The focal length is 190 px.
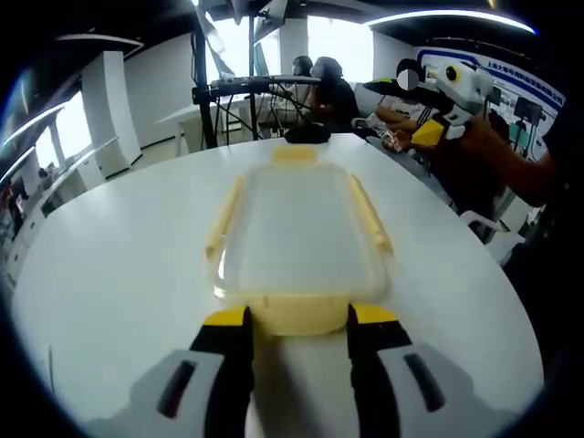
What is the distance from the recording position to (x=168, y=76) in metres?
2.660

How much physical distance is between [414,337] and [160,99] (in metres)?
5.040

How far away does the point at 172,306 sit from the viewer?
12.1cm

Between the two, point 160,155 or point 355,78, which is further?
point 355,78

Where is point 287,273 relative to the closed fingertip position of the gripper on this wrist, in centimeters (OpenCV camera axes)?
(-0.4, -0.7, 2.3)

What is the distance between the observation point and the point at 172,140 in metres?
3.530

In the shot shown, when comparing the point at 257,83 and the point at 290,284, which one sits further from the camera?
the point at 257,83

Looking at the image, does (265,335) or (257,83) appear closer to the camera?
(265,335)

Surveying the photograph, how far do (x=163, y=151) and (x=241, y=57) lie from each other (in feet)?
8.324

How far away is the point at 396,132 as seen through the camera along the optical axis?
0.722m

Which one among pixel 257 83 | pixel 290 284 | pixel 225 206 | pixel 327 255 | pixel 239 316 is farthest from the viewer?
pixel 257 83

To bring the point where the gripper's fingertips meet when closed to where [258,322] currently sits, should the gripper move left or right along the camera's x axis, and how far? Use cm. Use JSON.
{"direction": "left", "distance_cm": 2.1}

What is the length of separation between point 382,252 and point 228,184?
21.3 cm

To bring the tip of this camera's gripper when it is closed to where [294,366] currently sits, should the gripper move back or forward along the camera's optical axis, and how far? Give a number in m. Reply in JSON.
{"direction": "back", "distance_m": 0.031}

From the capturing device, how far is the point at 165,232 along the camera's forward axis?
18.6 cm

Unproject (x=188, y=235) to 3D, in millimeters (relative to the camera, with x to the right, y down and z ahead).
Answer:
(-114, 19, 181)

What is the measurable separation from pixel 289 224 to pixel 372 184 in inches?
5.28

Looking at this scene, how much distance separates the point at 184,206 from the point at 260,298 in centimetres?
17.7

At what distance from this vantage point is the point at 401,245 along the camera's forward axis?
0.163 meters

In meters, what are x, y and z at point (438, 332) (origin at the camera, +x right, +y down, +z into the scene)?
(0.108, 0.086, 0.095)

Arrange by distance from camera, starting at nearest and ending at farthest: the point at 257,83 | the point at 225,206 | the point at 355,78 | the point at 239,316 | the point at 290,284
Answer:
the point at 239,316 < the point at 290,284 < the point at 225,206 < the point at 257,83 < the point at 355,78

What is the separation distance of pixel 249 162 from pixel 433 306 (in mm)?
317

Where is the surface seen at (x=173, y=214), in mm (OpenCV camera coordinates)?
(-155, -4, 210)

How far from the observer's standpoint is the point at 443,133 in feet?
0.528

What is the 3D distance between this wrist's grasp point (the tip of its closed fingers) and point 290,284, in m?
0.016

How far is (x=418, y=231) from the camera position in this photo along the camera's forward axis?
6.95 inches

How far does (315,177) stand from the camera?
26.1cm
